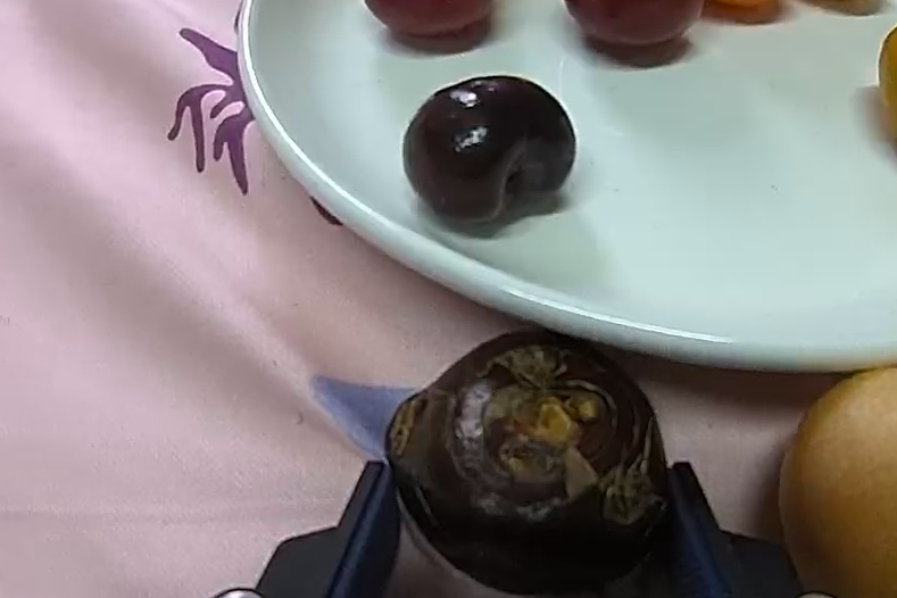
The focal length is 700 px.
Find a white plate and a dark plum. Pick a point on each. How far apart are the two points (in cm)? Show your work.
White plate: at (742, 216), depth ≈ 15.5 cm
Dark plum: at (490, 144), depth ≈ 13.4 cm
Gap in the image plane ≈ 5.8 cm
Depth gap = 15.5 - 13.4 = 2.1 cm
Straight-line distance = √(gap in the image plane² + depth gap²) = √(5.8² + 2.1²) = 6.2 cm
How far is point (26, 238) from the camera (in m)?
0.167
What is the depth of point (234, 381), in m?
0.138
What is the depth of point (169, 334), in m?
0.146
